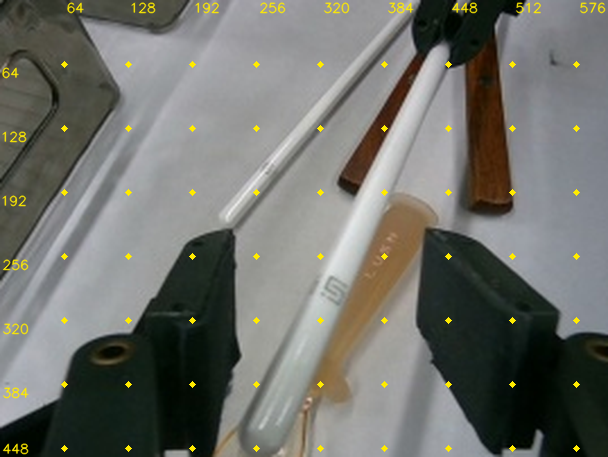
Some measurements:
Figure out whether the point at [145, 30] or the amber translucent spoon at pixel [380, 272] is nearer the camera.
the amber translucent spoon at pixel [380, 272]
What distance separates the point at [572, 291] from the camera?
approx. 184 millimetres
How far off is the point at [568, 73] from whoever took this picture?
approx. 230 millimetres
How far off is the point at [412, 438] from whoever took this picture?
approx. 166 millimetres
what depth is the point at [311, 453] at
approx. 167 millimetres
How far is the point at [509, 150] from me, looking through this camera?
approx. 214 millimetres
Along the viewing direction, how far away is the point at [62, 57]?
approx. 202 millimetres
